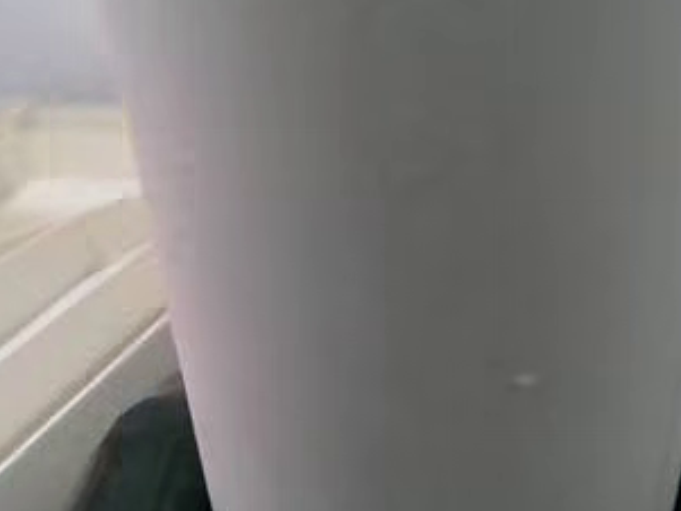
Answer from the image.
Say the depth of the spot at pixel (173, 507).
0.062 meters.
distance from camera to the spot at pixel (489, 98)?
0.053 meters.
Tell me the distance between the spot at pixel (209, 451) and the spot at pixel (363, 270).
0.018 meters.
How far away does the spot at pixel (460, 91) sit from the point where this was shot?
0.053 meters.
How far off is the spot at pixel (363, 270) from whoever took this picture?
0.051 meters.
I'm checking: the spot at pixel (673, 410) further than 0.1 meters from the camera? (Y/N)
N.
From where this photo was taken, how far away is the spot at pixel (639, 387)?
0.054 meters.
